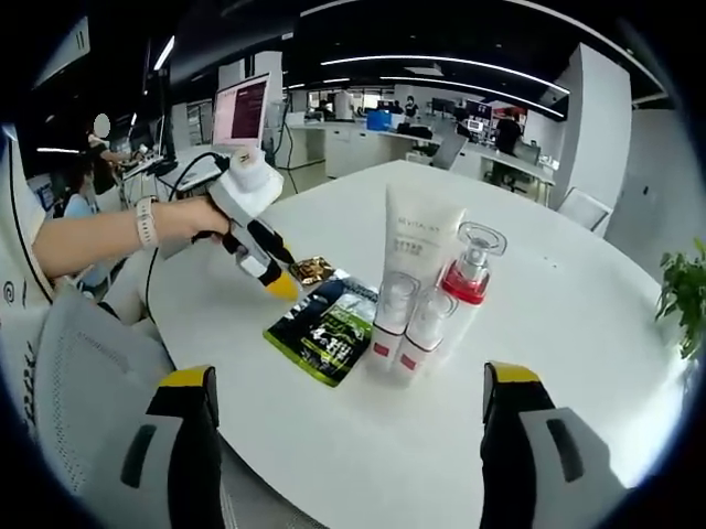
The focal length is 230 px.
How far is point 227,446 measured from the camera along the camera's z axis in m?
0.154

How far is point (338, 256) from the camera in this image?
0.407m

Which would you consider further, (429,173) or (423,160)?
(423,160)

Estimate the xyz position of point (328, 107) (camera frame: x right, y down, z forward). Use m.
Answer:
(-0.503, -3.607, 4.452)

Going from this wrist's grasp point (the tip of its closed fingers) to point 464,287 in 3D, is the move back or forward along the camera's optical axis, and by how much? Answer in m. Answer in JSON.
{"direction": "forward", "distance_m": 0.031}

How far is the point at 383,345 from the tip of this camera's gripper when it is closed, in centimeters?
7.2

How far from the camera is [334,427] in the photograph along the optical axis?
7.23 inches

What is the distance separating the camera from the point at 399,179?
813 mm

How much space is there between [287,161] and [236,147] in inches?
120.43

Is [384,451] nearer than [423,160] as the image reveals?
Yes

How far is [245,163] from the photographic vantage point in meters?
0.201

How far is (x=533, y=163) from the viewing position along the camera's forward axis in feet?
7.688

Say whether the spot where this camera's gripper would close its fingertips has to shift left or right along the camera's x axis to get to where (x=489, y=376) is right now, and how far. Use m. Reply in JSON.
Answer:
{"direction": "right", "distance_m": 0.052}

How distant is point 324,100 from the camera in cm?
442.5

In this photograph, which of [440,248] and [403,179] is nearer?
[440,248]

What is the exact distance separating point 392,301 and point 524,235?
0.570 m

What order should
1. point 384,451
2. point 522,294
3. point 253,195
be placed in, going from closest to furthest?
point 384,451 < point 253,195 < point 522,294

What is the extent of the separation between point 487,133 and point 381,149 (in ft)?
9.465

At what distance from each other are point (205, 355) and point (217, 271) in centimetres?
17.5

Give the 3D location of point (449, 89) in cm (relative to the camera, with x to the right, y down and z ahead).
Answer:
(233.9, -412.4, 397.1)

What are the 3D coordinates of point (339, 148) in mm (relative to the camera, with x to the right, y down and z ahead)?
(-139, -1481, 2702)

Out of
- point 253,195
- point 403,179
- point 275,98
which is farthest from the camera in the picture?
point 275,98

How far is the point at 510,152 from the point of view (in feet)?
8.756

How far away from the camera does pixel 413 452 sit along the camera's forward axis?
6.28 inches

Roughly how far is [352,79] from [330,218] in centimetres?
562.2

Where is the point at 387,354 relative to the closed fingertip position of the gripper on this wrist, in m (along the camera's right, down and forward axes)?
(0.023, 0.027, 0.072)

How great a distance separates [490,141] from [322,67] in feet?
12.938
